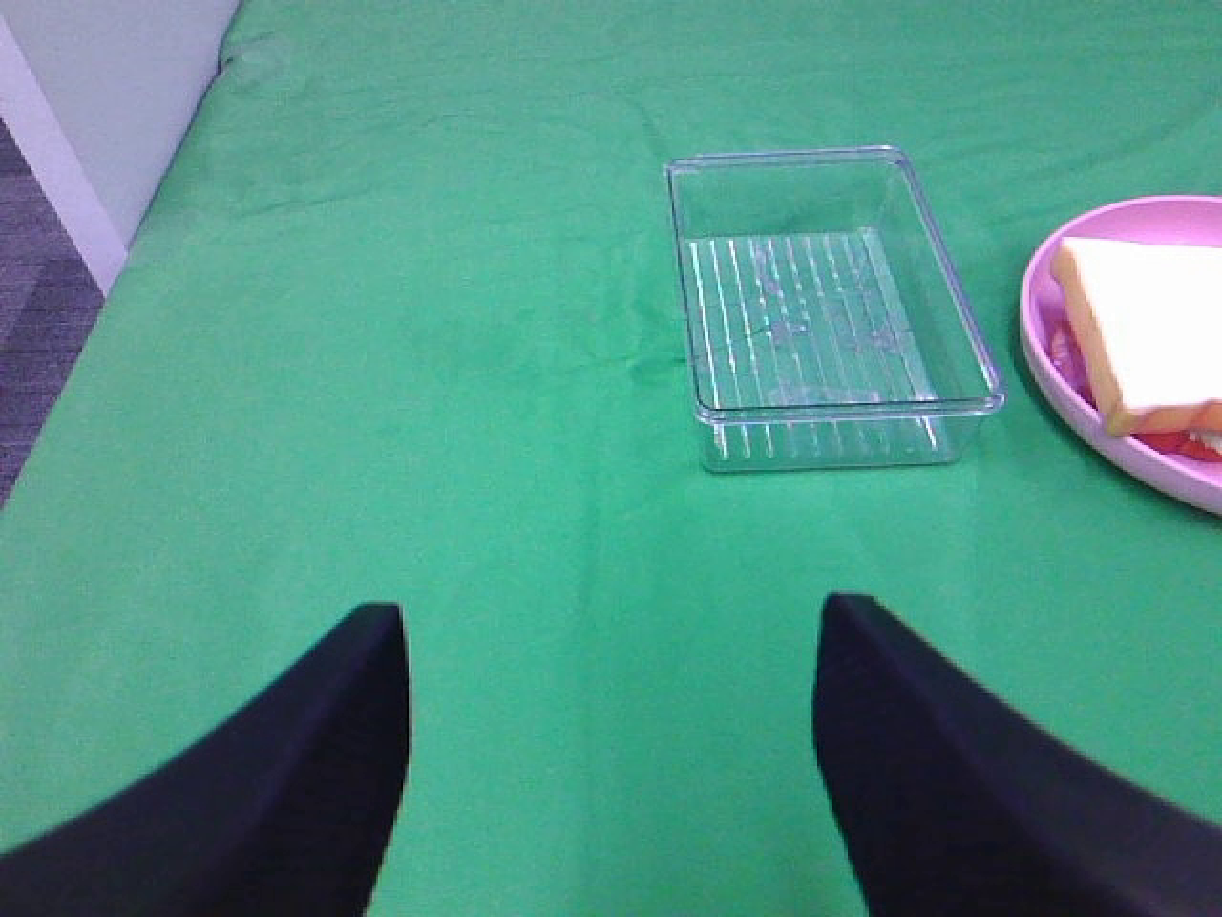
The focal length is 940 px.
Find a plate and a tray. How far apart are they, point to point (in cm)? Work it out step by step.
Plate: pixel (1049, 325), depth: about 48.4 cm
Tray: pixel (825, 308), depth: about 51.0 cm
Difference in the image plane: about 10.8 cm
Depth difference = 51.0 - 48.4 = 2.6 cm
Distance = sqrt(difference in the image plane^2 + depth difference^2) = sqrt(10.8^2 + 2.6^2) = 11.1 cm
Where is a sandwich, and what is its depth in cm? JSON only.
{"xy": [1146, 335], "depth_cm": 43.0}
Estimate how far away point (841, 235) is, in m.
0.551
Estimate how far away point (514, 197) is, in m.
0.580
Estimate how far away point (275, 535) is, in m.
0.423
